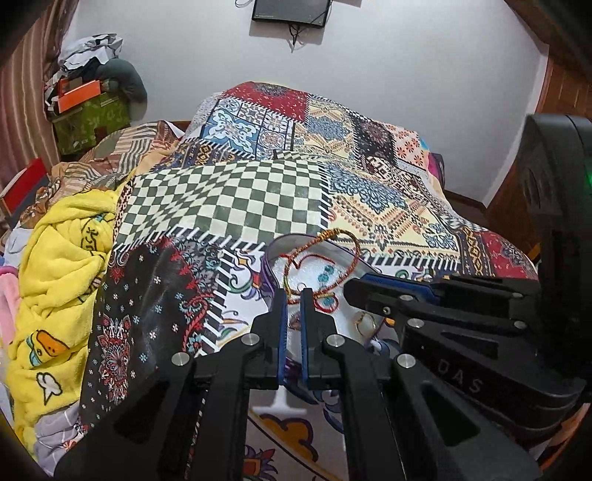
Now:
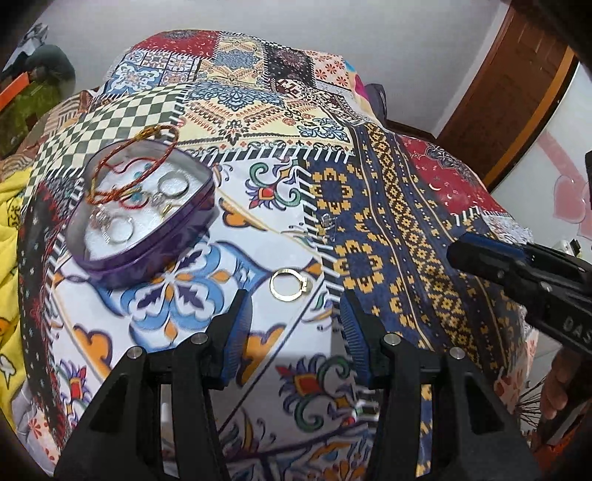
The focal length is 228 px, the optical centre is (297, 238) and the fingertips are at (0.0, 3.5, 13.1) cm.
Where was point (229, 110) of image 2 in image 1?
[373, 212]
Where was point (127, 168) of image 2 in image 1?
[302, 263]
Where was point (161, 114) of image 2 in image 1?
[309, 200]
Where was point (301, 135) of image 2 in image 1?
[429, 246]
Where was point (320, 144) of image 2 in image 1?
[442, 254]
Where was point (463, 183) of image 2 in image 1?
[527, 279]
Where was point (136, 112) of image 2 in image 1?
[281, 190]
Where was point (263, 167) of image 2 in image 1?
[405, 273]
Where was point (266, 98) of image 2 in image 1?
[394, 200]
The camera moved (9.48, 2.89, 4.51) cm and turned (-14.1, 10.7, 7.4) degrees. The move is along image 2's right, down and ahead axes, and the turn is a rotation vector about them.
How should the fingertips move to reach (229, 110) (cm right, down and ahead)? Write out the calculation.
Same point in image 1: (373, 212)
Lens distortion: too large to triangulate
Depth by eye ≈ 18.5 cm
Right of the camera ≈ -6.4 cm
Down from the camera ≈ -12.2 cm
From the fingertips = (right, down, depth) - fingertips = (-6.4, -12.2, 18.5) - (0.0, 3.5, 13.1) = (-6.4, -15.7, 5.4) cm
Is that point where the fingertips would close? no
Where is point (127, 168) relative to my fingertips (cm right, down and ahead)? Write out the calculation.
Same point in image 1: (302, 263)
Lens distortion: too large to triangulate
Depth by eye ≈ 12.2 cm
Right of the camera ≈ -12.0 cm
Down from the camera ≈ -4.9 cm
From the fingertips = (right, down, depth) - fingertips = (-12.0, -4.9, 12.2) - (0.0, 3.5, 13.1) = (-12.0, -8.4, -0.9) cm
Is that point where the fingertips would close? no
